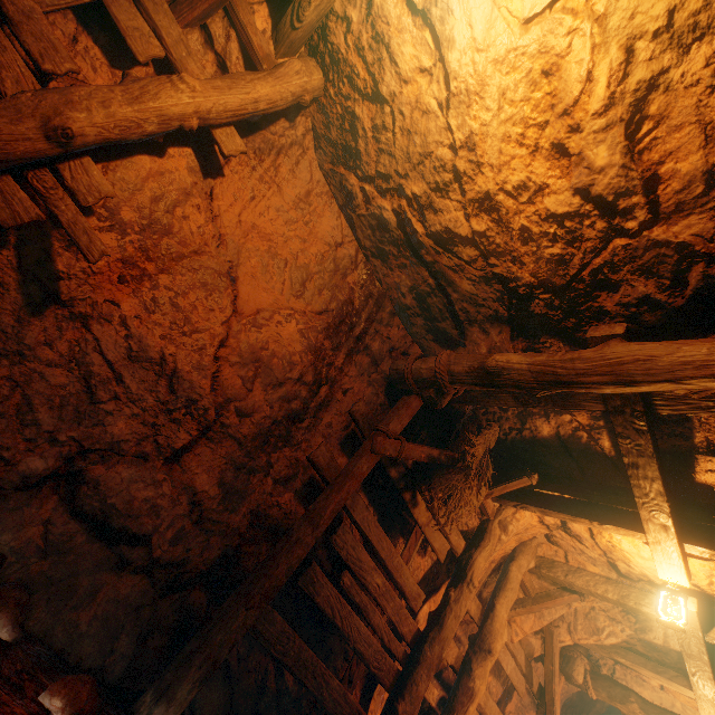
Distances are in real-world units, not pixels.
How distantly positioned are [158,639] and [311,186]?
15.8 feet

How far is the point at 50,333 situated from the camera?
2809mm

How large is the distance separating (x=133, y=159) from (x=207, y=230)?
805 mm

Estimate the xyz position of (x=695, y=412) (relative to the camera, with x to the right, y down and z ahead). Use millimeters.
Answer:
(2893, 473, 3061)

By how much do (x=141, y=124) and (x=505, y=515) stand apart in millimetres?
6340

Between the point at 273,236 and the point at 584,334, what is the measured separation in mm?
3470

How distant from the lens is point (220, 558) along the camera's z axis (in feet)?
11.5

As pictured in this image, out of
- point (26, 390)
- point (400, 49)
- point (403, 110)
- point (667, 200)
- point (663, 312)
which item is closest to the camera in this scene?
point (667, 200)

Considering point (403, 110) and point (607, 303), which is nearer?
point (607, 303)

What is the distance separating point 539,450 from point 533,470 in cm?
29

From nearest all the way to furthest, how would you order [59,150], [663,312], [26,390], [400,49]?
[59,150], [26,390], [663,312], [400,49]

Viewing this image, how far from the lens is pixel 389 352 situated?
513 centimetres

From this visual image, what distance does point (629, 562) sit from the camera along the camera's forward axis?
5012 mm

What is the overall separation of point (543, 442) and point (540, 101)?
3888 mm

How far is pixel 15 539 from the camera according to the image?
2.49 meters

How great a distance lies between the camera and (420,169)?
3641 millimetres

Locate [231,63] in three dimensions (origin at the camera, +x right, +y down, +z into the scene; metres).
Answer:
(-1.23, -2.88, 3.49)

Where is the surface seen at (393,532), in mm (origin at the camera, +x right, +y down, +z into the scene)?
(495, 2384, 4875)

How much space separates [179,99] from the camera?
2.77 metres

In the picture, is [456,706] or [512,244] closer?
[512,244]

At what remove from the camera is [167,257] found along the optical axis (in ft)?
10.9

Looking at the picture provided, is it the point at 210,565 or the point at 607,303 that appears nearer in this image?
the point at 607,303

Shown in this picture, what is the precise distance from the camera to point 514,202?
3189 mm
